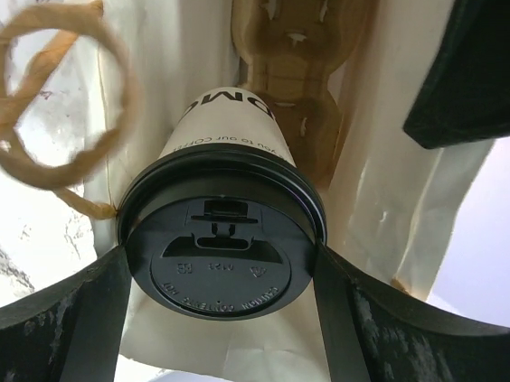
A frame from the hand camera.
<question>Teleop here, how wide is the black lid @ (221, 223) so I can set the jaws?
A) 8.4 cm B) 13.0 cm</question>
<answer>A)</answer>
